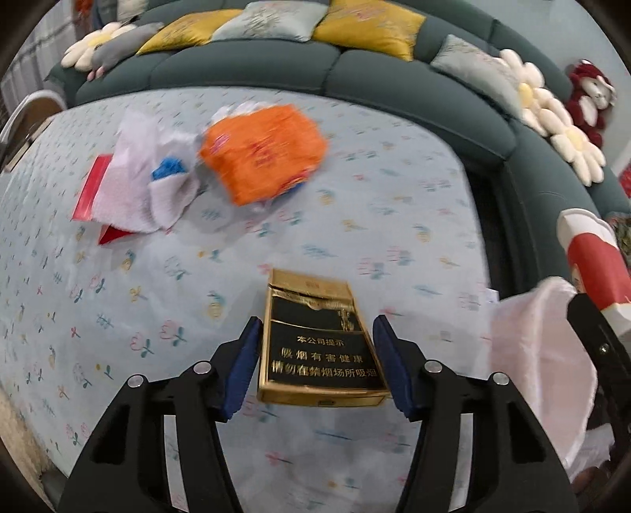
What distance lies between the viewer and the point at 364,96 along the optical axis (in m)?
0.61

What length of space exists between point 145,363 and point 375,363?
0.16 m

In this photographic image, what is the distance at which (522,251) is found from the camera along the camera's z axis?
0.51m

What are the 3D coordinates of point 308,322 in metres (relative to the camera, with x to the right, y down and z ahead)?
(-0.004, 0.032, 0.115)

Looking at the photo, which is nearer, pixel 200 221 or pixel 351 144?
pixel 200 221

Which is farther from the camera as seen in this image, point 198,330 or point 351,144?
point 351,144

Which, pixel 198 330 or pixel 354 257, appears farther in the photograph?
pixel 354 257

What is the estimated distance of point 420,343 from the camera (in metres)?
0.17

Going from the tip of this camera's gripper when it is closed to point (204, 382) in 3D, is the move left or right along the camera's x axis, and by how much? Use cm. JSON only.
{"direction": "left", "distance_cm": 3.6}

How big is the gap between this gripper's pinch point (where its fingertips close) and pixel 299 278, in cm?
3.0

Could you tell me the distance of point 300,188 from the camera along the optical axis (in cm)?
22.2

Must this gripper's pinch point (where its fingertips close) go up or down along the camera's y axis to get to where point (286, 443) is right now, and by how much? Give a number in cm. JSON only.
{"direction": "down", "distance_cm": 8.6}

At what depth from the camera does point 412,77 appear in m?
0.59

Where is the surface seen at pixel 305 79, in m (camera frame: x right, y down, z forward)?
(-0.033, -0.541, 0.600)

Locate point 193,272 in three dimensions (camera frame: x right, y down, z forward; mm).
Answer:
(-95, 12, 171)

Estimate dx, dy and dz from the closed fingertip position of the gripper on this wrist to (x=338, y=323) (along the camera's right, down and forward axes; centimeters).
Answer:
(1.2, -0.1, -1.2)

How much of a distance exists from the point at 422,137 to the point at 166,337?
395 millimetres

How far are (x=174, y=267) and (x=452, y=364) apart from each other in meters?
0.23

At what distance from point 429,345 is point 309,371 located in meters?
0.12

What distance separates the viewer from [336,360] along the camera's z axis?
97 millimetres

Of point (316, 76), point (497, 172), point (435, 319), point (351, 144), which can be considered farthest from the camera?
point (497, 172)

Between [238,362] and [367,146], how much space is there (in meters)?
0.27

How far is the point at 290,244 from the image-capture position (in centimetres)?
19.3

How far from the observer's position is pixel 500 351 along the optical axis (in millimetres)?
164

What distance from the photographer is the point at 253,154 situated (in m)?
0.17

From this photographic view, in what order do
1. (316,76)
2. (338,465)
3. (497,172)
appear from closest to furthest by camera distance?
(338,465)
(316,76)
(497,172)

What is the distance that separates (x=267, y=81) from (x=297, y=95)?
1.381ft
